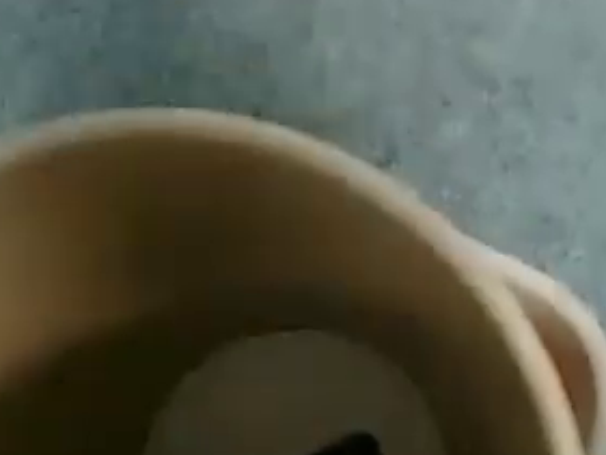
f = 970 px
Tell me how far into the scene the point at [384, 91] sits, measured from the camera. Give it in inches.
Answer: 11.8
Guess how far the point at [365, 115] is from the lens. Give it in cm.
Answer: 29.7
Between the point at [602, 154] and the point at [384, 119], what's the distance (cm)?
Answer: 6.6
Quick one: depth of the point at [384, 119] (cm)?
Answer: 29.5
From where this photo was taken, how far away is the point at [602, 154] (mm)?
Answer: 283
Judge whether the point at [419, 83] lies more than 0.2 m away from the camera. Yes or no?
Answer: yes
